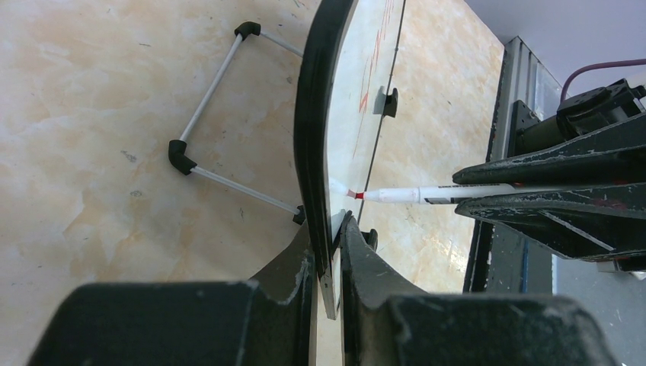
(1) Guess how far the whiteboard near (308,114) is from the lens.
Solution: 7.8 cm.
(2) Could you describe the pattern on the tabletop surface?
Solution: The tabletop has a mottled, marble-like pattern in cream and tan tones.
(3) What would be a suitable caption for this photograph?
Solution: Robot grippers with a whiteboard and marker
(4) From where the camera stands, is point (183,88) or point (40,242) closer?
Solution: Point (40,242).
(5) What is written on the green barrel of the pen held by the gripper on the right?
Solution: The pen's barrel is white, not green.
